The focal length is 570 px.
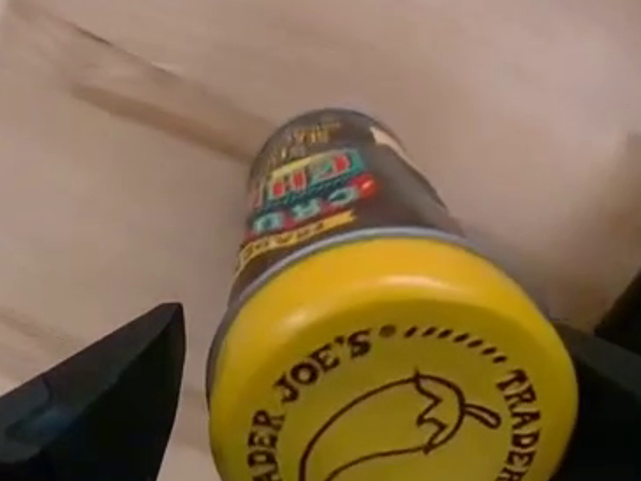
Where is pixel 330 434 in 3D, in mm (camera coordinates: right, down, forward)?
(1, 27, 82)

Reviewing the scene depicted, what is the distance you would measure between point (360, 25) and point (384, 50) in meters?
0.01

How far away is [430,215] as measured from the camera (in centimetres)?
9.2

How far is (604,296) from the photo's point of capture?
203 millimetres

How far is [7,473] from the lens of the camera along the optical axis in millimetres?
49

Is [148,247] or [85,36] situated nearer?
[85,36]

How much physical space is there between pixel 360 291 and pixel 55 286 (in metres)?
0.16

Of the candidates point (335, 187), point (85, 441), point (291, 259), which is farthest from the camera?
point (335, 187)

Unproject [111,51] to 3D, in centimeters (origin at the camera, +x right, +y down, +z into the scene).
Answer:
(-6.2, -5.6, 16.8)

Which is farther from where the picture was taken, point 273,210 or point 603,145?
point 603,145

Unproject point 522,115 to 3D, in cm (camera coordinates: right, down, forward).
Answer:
(6.1, -3.8, 17.9)

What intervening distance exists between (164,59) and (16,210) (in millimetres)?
72

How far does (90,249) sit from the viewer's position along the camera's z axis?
0.630 feet

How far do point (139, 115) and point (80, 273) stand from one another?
0.06 meters

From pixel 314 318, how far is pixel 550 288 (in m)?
0.15

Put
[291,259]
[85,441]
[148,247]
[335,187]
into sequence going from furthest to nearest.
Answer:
[148,247]
[335,187]
[291,259]
[85,441]

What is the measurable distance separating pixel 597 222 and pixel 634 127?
3.2 centimetres

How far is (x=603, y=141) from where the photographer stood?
0.599 feet

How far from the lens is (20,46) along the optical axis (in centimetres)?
16.6

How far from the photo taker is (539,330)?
0.08 metres

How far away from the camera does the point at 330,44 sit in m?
0.17

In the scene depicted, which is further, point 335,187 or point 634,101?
point 634,101

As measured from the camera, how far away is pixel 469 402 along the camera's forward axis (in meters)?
0.08
